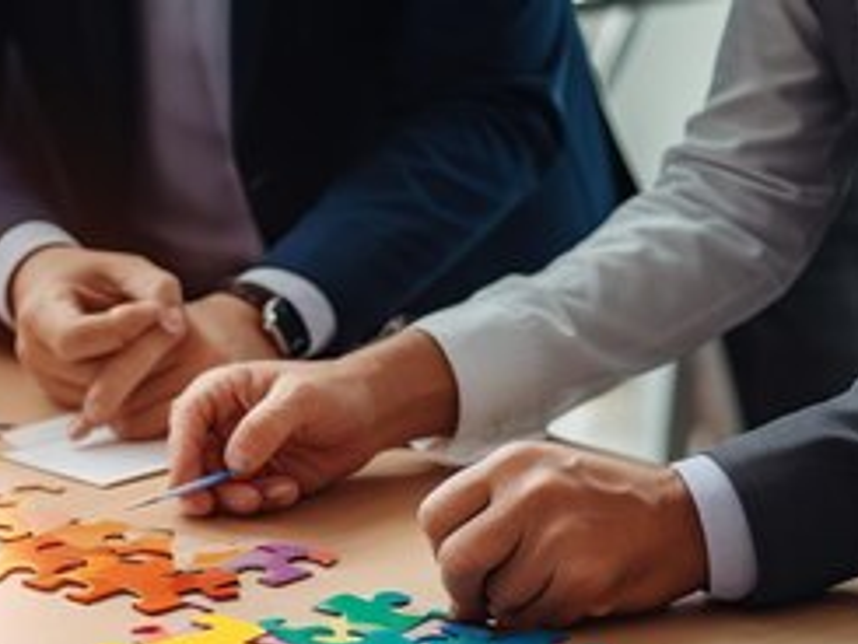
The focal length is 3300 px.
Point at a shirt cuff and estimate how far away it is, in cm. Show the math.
Pixel: (719, 530)
Endpoints: (698, 456), (740, 600)
Size in pixels = √((740 - 698)² + (600 - 456)²) = 150 px
Real size ≈ 7.3 cm
Depth = focal length × real size / size in pixels = 3300 × 7.3 / 150 = 160.6 cm
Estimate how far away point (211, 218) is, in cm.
229.9
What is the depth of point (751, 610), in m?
1.627
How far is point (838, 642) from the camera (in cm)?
158.4
